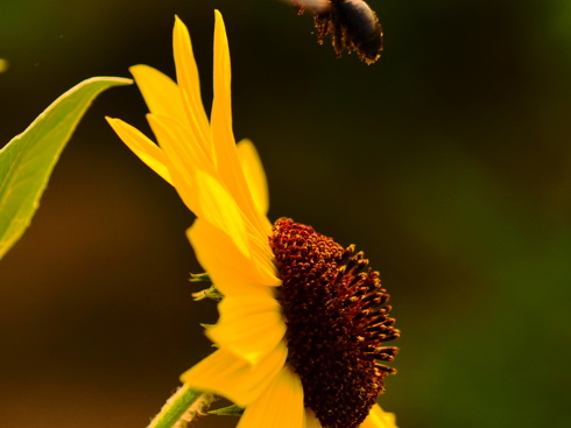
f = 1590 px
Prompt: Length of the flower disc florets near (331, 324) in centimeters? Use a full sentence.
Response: From one end to the other, the flower disc florets near (331, 324) are roughly 3.4 centimeters.

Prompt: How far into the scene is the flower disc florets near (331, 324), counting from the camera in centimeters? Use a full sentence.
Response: The flower disc florets near (331, 324) sit 26.1 centimeters from the camera.

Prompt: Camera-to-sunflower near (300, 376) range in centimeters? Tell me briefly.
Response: The scene depth at the sunflower near (300, 376) is 25.4 centimeters.

